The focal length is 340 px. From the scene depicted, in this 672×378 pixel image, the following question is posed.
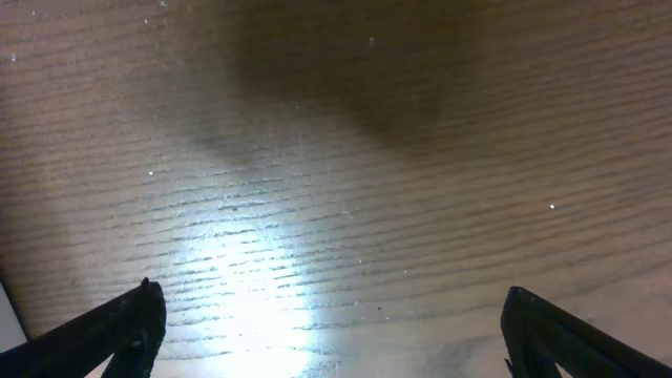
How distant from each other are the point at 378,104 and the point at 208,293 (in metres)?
0.115

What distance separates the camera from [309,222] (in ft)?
0.501

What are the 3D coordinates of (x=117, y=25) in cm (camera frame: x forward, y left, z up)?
(12.7, 8.2, 6.1)

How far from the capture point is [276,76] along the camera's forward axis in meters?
0.136

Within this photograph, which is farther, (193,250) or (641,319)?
(641,319)

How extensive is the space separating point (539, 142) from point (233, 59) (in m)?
0.135

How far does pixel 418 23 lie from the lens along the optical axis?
0.134m

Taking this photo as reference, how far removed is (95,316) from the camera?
7.3 cm

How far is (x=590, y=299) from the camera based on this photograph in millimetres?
173

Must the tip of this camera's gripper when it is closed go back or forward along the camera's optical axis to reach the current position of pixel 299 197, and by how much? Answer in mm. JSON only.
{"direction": "forward", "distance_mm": 55}

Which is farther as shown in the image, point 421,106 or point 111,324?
point 421,106

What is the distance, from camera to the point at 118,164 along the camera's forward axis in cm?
14.0

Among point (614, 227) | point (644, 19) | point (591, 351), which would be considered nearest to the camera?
point (591, 351)

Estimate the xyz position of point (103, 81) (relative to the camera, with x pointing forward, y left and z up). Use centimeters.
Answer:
(13.2, 9.0, 4.2)

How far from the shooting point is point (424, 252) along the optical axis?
160mm

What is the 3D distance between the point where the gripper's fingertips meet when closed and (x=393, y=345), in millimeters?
96

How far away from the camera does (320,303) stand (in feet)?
0.537

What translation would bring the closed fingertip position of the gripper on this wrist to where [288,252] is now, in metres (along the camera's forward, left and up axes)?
(0.061, 0.020, 0.005)

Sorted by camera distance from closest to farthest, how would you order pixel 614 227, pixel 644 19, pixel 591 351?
pixel 591 351
pixel 644 19
pixel 614 227

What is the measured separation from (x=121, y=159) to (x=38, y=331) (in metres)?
0.094

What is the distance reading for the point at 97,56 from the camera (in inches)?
5.11

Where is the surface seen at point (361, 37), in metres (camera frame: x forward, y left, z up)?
(0.134, -0.011, 0.059)

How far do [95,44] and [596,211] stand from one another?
22.9 centimetres

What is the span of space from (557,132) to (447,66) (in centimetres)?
5.9

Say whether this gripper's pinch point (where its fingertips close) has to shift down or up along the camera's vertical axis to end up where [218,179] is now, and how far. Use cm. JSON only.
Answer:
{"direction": "up", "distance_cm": 3.8}

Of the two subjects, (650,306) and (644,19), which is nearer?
(644,19)

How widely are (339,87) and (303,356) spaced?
0.429 ft
